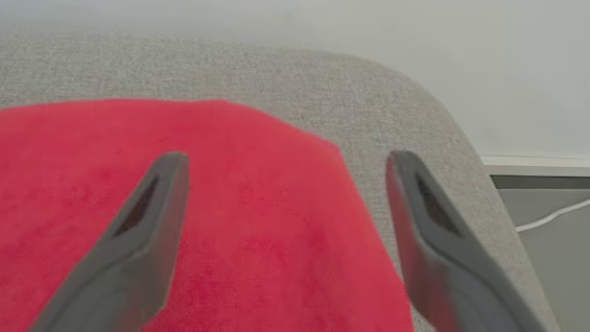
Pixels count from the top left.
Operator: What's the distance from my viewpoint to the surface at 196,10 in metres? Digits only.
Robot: 0.406
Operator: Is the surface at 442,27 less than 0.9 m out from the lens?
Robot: Yes.
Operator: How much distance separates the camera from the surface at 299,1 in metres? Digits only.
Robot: 0.417
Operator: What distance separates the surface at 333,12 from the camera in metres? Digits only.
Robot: 0.433
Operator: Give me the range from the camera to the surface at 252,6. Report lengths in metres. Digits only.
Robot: 0.412
